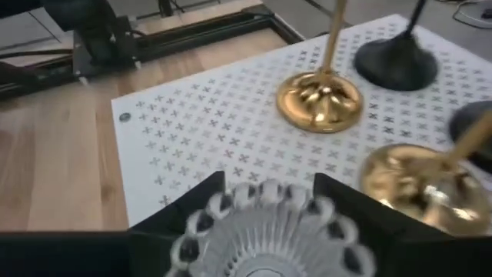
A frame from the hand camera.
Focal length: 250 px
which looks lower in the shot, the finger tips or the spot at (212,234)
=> The spot at (212,234) is lower in the shot.
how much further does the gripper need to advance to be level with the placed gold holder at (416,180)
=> The fingertips would draw even with the placed gold holder at (416,180) after a forward move of 2.2 cm.
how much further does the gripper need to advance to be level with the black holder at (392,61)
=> The fingertips would draw even with the black holder at (392,61) after a forward move of 11.9 cm.
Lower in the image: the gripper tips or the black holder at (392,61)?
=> In the image, the gripper tips appear lower than the black holder at (392,61).
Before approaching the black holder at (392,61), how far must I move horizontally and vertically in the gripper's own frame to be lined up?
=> Aligning the claw with the black holder at (392,61) in gripper coordinates takes 10.9 cm to the right and 4.4 cm up.
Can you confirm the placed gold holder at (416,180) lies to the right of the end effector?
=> Yes.
